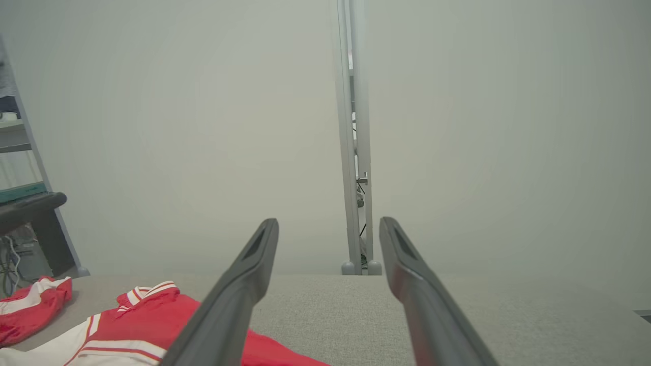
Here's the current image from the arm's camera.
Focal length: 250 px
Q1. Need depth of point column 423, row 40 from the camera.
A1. 52.6 centimetres.

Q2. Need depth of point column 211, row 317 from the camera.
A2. 6.1 centimetres.

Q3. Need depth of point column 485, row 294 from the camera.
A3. 35.8 centimetres.

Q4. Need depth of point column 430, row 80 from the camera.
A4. 54.5 centimetres.

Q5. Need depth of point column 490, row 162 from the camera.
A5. 56.6 centimetres.

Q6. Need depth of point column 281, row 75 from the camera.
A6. 58.5 centimetres.

